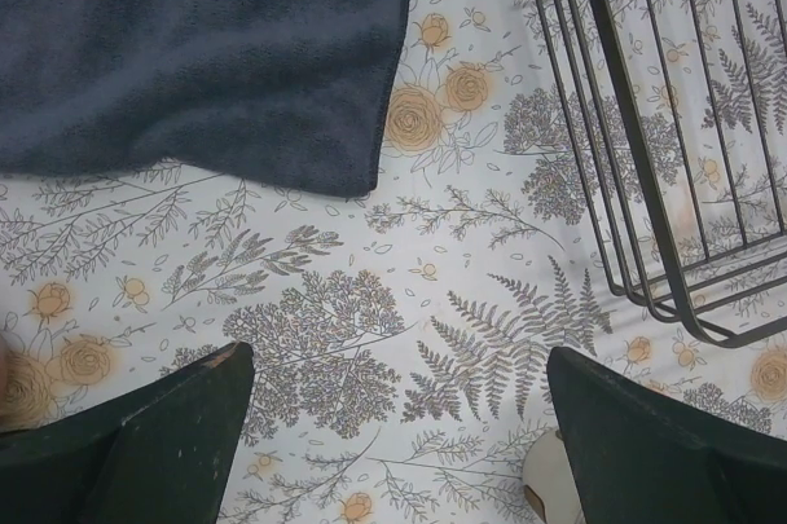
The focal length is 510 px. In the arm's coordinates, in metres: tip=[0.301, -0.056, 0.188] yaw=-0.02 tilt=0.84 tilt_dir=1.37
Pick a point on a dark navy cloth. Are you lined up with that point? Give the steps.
Dark navy cloth: at (256, 80)
Spot straight below the gripper: (348, 310)
Error right in the image: about -0.053 m
Error up in the image: about 0.128 m
Image right, in the arm's axes = (cos(yaw), sin(yaw)) = (cos(-0.02), sin(-0.02)) = (1.000, -0.020)
Image up, in the arm's axes = (-sin(yaw), cos(yaw)) = (0.020, 1.000)
Move = error right * image right + error up * image up = -0.053 * (1.000, -0.020) + 0.128 * (0.020, 1.000) = (-0.050, 0.129) m
Target = tip + move = (0.301, -0.056) + (-0.050, 0.129) = (0.251, 0.073) m
Distance to move = sqrt((-0.050)^2 + 0.129^2) = 0.138 m
Lined up (within 0.02 m)? 0.138 >= 0.02, so no
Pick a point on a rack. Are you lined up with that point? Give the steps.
Rack: at (720, 262)
Spot straight below the gripper: (348, 310)
Error right in the image: about 0.264 m
Error up in the image: about 0.032 m
Image right, in the arm's axes = (cos(yaw), sin(yaw)) = (cos(-0.02), sin(-0.02)) = (1.000, -0.020)
Image up, in the arm's axes = (-sin(yaw), cos(yaw)) = (0.020, 1.000)
Move = error right * image right + error up * image up = 0.264 * (1.000, -0.020) + 0.032 * (0.020, 1.000) = (0.265, 0.027) m
Target = tip + move = (0.301, -0.056) + (0.265, 0.027) = (0.566, -0.029) m
Distance to move = sqrt(0.265^2 + 0.027^2) = 0.266 m
Lined up (within 0.02 m)? 0.266 >= 0.02, so no
